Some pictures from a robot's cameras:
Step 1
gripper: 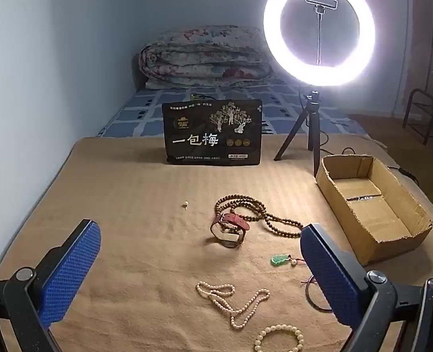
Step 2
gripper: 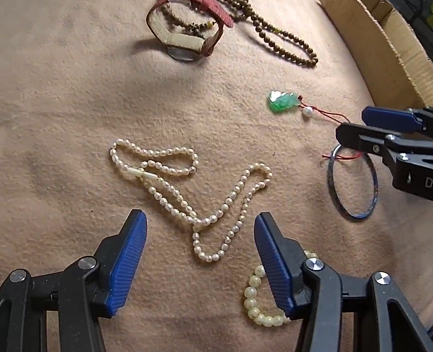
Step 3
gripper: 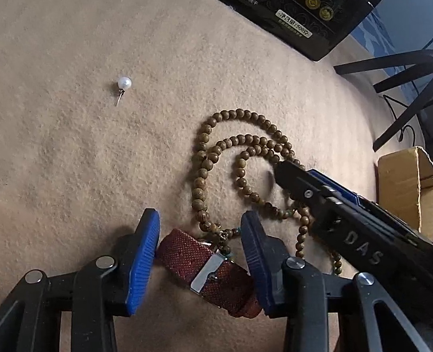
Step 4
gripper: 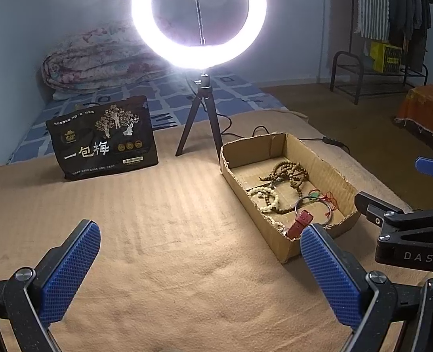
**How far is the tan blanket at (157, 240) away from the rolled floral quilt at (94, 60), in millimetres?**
approx 1015 mm

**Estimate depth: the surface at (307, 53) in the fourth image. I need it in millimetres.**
Roughly 1930 mm from the viewpoint.

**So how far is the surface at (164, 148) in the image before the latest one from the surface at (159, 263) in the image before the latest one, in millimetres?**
approx 69 mm

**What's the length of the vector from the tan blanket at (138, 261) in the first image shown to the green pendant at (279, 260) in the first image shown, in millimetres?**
It comes to 229 mm.

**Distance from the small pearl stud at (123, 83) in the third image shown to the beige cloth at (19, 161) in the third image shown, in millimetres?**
It comes to 80 mm.

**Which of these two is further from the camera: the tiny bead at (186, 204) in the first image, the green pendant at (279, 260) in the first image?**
The more distant is the tiny bead.

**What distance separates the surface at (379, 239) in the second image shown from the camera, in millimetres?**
Around 191 mm.

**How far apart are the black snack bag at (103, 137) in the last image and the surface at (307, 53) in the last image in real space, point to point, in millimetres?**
Roughly 2073 mm in a straight line.

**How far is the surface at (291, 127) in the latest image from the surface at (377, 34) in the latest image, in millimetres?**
~1810 mm

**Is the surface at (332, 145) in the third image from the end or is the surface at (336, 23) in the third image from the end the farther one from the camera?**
The surface at (336, 23) in the third image from the end sits farther back.

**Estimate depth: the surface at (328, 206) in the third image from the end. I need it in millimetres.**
The camera is 180 mm from the surface at (328, 206) in the third image from the end.

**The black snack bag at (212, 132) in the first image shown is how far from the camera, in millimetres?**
Estimated at 586 mm.

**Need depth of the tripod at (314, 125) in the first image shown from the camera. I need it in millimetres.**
Maybe 551 mm.

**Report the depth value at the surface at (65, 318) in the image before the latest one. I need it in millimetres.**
99 mm.

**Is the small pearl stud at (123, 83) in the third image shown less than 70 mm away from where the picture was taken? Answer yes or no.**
no

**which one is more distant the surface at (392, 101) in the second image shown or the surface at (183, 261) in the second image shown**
The surface at (392, 101) in the second image shown lies farther out.

